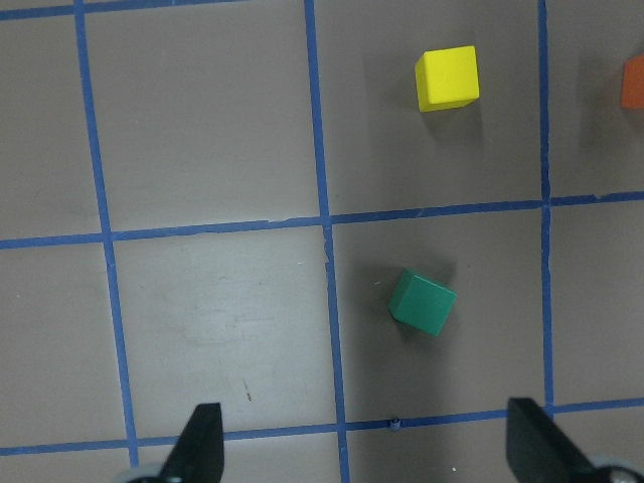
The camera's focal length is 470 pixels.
lens-to-point at (78, 112) distance (inches): 19.3
camera range to the point at (286, 238) (inches): 20.1
sensor-to-point at (354, 193) distance (inches): 19.9
true distance the point at (78, 112) to the point at (623, 113) (inches): 22.8
